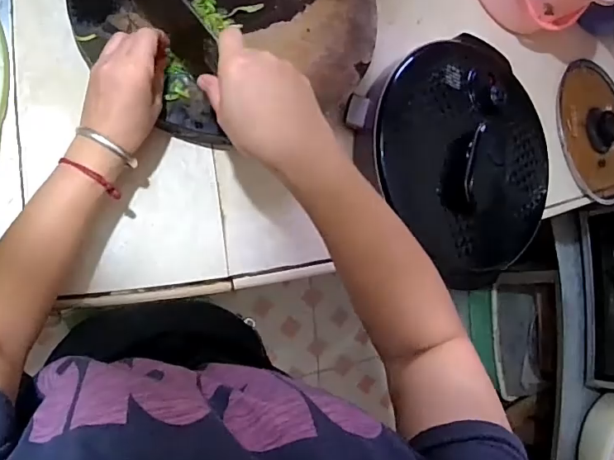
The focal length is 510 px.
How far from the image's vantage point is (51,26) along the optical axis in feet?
1.435

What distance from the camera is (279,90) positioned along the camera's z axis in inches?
13.83

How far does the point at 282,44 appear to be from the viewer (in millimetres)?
495

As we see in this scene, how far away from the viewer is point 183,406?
26.0 cm

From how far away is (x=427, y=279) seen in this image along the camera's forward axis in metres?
0.368

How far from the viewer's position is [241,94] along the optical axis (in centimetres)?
34.3

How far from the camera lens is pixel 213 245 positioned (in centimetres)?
49.8

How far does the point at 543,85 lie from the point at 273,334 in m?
0.973

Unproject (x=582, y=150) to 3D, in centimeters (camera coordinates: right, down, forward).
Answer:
(44.7, -9.5, 70.8)

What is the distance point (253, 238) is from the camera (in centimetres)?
51.4

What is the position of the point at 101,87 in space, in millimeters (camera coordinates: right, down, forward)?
(-166, -117, 377)

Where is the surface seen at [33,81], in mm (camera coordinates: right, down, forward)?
(-268, -148, 435)

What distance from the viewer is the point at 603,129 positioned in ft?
2.389

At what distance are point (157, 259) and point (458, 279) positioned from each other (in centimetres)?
33.4
